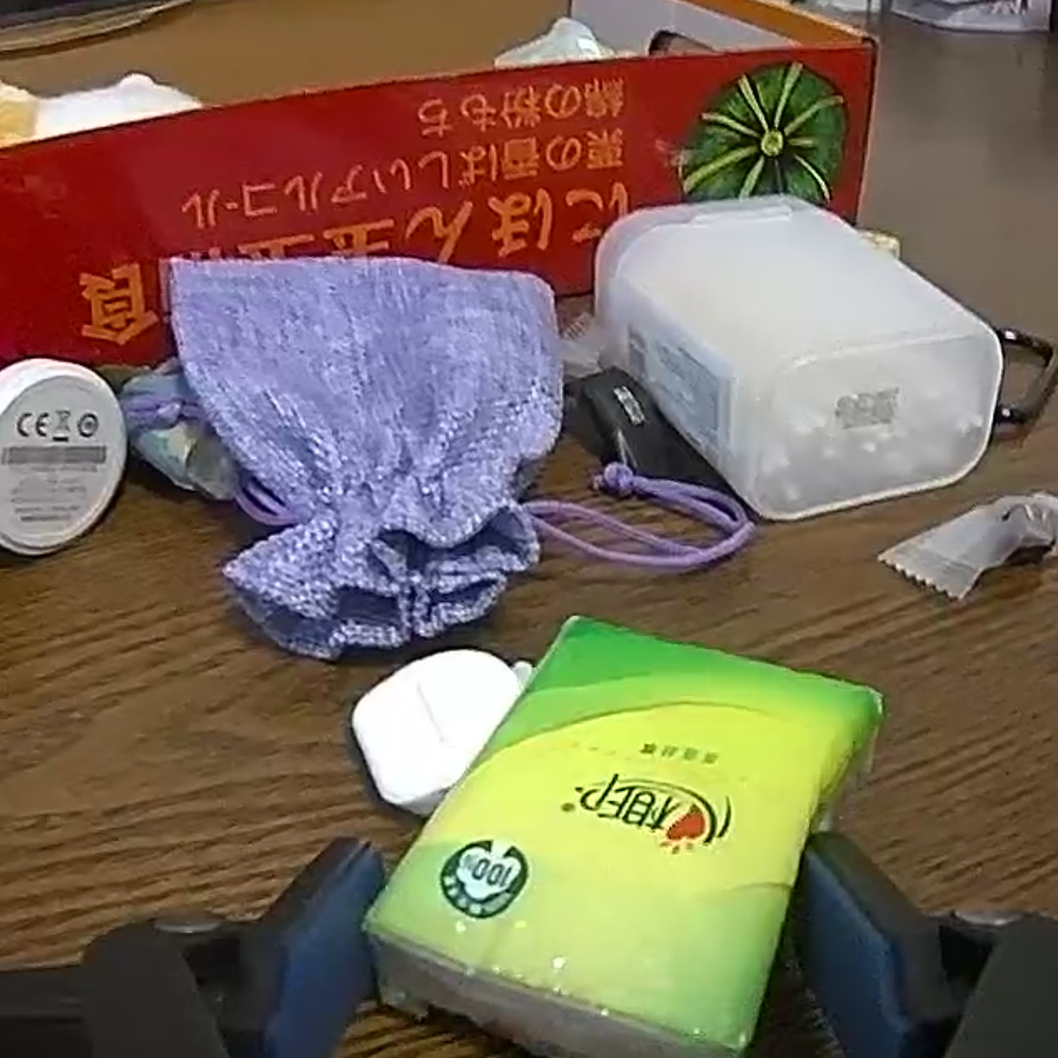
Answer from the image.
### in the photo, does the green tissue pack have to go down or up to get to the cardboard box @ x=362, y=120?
up

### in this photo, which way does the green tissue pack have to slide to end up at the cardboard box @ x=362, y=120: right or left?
left

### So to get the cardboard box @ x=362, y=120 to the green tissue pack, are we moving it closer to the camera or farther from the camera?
closer

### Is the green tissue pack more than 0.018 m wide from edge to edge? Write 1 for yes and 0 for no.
1

